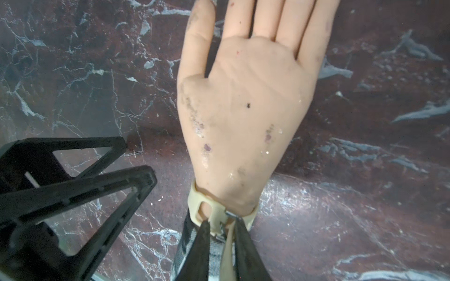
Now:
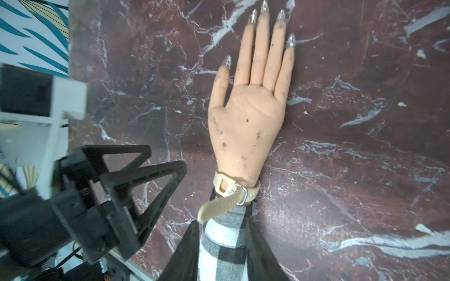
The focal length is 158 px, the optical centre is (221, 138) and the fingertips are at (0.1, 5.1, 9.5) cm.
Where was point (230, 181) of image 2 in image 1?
[216, 207]
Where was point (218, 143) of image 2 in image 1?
[196, 144]
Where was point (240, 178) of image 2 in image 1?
[234, 202]
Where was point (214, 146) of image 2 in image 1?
[190, 147]
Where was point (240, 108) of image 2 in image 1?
[235, 82]
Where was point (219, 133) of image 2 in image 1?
[197, 127]
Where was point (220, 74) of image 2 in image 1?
[198, 13]
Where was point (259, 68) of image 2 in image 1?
[271, 5]
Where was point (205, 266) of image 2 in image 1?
out of view
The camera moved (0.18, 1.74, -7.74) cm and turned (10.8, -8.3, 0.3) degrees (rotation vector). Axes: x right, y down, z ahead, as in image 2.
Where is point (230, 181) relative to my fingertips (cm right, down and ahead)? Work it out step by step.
Match in image 1: (216, 207)
Lens distortion: small
With the camera's turn undone = (216, 207) rotated by (-10.8, 8.3, -0.3) degrees = (240, 247)
Shift in y = 247 − 181 = 66 px
Pixels from centre = 247 − 138 = 109 px
Depth = (focal length × move down − pixels from centre × move ahead) / shift = (158 × 1.74 − 109 × (-7.74)) / 66 = (274.92 − (-843.66)) / 66 = 1118.58 / 66 = 16.9 cm
Right of the camera ≈ 1.0 cm
Down from the camera ≈ 4.3 cm
Offset = (right, down, depth) − fingertips = (1.0, 4.3, 16.9) − (0.1, 5.1, 9.5) = (0.9, -0.8, 7.4) cm
Would the fingertips close on that exact spot? no
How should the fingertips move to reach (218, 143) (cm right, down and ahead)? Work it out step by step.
Match in image 1: (196, 144)
Lens distortion: small
With the camera's turn undone = (196, 144) rotated by (-10.8, 8.3, -0.3) degrees = (219, 174)
Shift in y = 174 − 143 = 31 px
Pixels from centre = 174 − 138 = 36 px
Depth = (focal length × move down − pixels from centre × move ahead) / shift = (158 × 1.74 − 36 × (-7.74)) / 31 = (274.92 − (-278.64)) / 31 = 553.56 / 31 = 17.9 cm
Right of the camera = (x − centre x) × depth / focal length = (218 − 221) × 17.9 / 158 = -0.3 cm
Down from the camera = (y − centre y) × depth / focal length = (143 − 138) × 17.9 / 158 = 0.6 cm
Offset = (right, down, depth) − fingertips = (-0.3, 0.6, 17.9) − (0.1, 5.1, 9.5) = (-0.4, -4.5, 8.4) cm
Would the fingertips close on that exact spot? no
